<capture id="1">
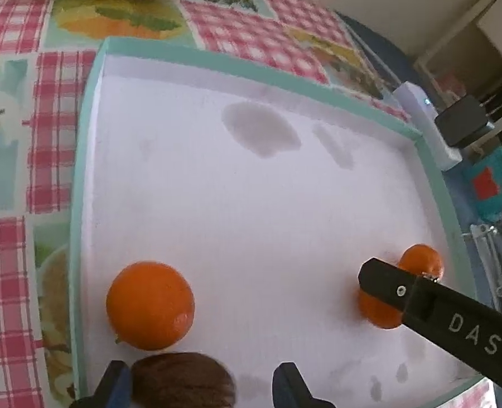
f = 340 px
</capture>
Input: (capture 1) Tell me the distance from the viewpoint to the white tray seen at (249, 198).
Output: It's roughly 201 mm from the lens.
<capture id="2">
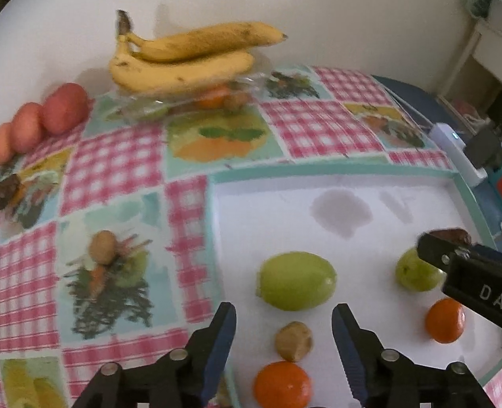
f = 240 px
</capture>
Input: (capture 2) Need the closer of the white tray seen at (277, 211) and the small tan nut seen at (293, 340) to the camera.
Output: The small tan nut is in front.
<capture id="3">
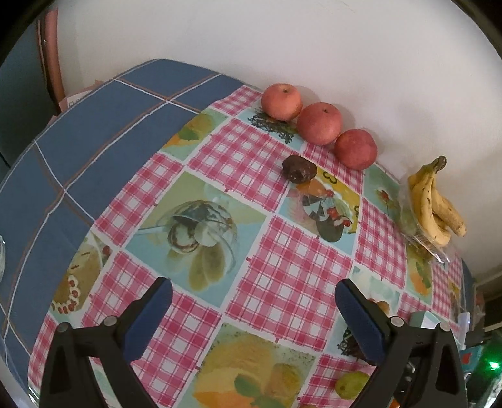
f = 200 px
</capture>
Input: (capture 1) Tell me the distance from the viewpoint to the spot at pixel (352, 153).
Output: I'd say 277 mm.
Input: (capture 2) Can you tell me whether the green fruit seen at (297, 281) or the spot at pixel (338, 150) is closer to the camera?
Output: Should be the green fruit seen at (297, 281).
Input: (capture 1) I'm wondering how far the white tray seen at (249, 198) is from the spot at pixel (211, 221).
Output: Straight line: 31 mm.
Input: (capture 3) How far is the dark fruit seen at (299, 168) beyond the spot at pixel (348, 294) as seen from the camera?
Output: By about 150 mm.
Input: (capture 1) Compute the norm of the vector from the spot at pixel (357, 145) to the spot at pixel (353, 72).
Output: They're about 133 mm apart.
